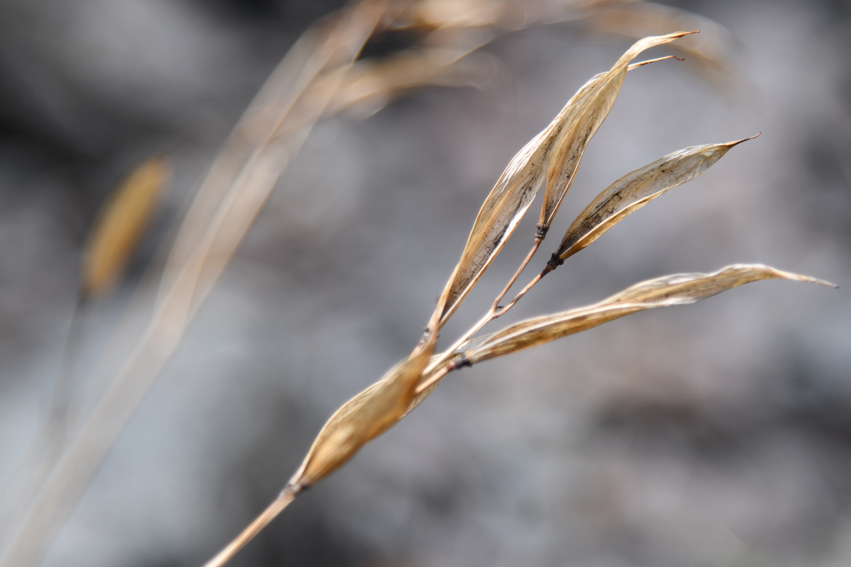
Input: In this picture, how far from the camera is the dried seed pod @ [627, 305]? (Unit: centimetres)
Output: about 4.5 cm
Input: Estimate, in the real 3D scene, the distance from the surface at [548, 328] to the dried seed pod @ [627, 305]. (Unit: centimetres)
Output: about 0.7 cm
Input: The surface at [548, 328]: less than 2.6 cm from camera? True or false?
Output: false
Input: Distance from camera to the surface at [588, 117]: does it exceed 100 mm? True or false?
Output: false
